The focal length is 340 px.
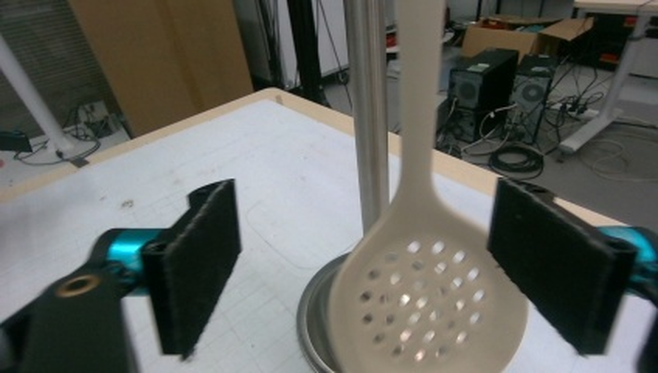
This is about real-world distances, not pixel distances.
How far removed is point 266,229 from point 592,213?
1.243 feet

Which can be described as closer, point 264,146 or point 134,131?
point 264,146

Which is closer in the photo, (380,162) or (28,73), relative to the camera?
(380,162)

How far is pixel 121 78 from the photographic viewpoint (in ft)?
5.813

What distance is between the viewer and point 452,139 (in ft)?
5.656

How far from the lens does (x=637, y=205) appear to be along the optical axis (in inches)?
48.24

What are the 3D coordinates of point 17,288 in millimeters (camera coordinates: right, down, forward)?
(-344, 113, 371)

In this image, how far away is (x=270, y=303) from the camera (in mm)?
317

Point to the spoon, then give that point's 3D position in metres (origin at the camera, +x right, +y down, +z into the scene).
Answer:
(422, 303), at (0.044, 0.055, 0.158)

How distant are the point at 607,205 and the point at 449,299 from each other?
146.3 centimetres

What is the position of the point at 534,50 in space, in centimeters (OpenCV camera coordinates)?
(129.3, -85.0, 210.5)

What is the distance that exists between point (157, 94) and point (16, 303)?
1.772 meters

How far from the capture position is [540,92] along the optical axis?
1.460 metres

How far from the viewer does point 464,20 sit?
9.615 feet

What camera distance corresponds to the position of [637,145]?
1.517m

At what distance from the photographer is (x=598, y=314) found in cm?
6.4

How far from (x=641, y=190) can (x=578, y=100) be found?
2.192ft

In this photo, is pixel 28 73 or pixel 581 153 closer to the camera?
pixel 581 153

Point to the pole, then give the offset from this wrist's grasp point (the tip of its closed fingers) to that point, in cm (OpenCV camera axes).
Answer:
(367, 117), offset (1.1, -4.3, 6.6)
